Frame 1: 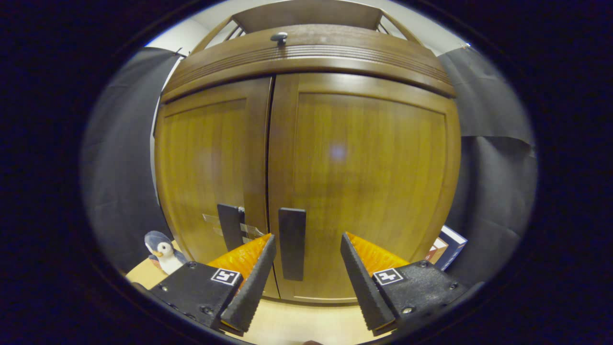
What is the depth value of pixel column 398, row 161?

About 16.4 cm.

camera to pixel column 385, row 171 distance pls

Depth: 16.8 cm.

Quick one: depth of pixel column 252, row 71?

15.1 cm or so.

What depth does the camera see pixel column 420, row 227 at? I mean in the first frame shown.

18.0 cm, roughly.

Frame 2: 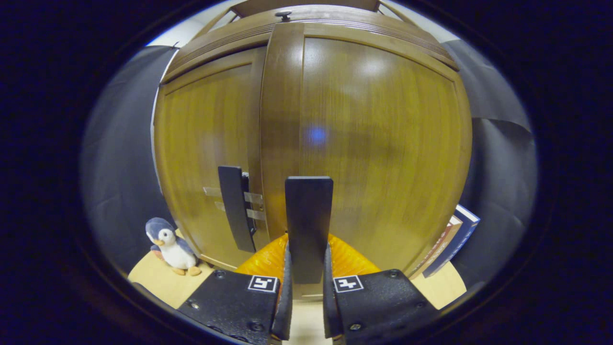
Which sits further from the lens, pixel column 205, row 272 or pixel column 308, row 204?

Pixel column 205, row 272, it's more distant.

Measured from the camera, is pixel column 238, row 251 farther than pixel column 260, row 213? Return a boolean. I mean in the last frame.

true

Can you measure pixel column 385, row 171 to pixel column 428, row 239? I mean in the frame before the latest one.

Around 17.9 cm.

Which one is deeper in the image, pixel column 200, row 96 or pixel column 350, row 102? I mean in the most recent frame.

Pixel column 200, row 96 is farther.

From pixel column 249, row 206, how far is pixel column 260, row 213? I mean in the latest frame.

Best guess: 1.8 cm.

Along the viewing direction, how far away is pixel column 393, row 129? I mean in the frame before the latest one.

Its depth is about 15.6 cm.

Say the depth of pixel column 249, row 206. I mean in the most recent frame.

Close to 17.9 cm.

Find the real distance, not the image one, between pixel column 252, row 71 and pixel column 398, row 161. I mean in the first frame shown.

My estimate is 23.2 cm.

